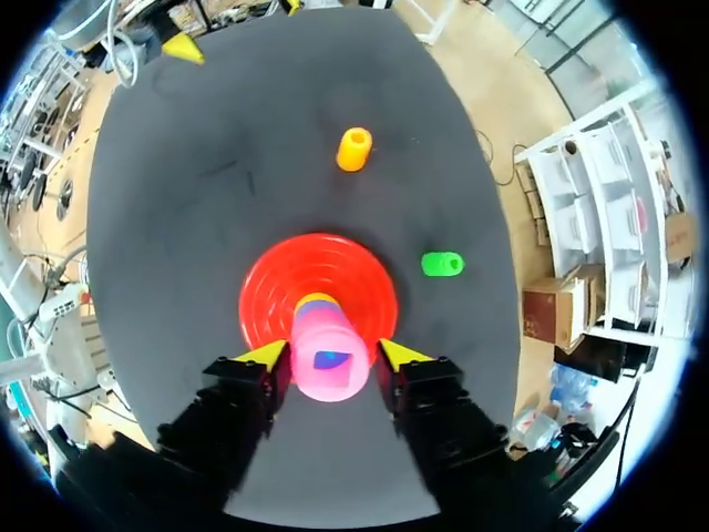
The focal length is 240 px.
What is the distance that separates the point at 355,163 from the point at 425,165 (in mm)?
97

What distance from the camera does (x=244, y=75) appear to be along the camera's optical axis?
0.817 feet

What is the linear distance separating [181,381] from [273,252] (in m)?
0.236

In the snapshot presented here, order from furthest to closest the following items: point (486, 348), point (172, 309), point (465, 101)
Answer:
1. point (465, 101)
2. point (486, 348)
3. point (172, 309)

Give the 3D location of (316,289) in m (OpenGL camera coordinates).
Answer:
(-0.025, -0.031, -0.231)

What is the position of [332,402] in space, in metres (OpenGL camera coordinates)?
(-0.011, -0.178, -0.251)

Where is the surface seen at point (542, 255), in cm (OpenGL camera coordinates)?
(129.0, 2.2, -109.5)

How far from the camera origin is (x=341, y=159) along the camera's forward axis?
24.3cm

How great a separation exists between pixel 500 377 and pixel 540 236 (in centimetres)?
132.7

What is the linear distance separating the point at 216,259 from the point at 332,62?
0.324 metres

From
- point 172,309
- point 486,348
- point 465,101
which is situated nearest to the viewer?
point 172,309

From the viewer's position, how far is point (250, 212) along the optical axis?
0.250 meters

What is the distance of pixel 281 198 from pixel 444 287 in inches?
8.62

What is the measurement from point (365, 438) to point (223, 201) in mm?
360

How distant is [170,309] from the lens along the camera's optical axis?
0.239 metres

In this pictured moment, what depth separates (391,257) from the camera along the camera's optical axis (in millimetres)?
262

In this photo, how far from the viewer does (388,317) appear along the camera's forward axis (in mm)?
238

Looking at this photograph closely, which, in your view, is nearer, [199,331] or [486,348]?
[199,331]

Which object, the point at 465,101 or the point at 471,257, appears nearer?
the point at 471,257

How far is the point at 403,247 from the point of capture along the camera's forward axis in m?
0.263

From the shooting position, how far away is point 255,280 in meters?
0.229

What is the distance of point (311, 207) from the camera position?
25.5cm

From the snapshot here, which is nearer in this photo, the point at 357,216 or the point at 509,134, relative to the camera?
the point at 357,216
